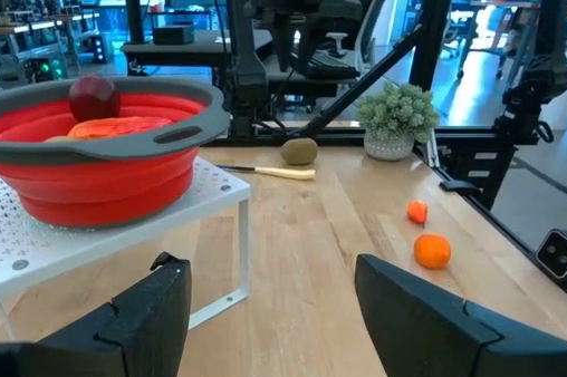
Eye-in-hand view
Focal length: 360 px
After a left-right flip of the image, is the orange ball at column 432, row 249 to the right or left of the dark red ball at column 93, row 90?
(A) left
(B) right
A
To bring the dark red ball at column 93, row 90 horizontally closer to the orange ball at column 432, row 249, is moving it rightward in the image the wrong way?
(A) yes
(B) no
B
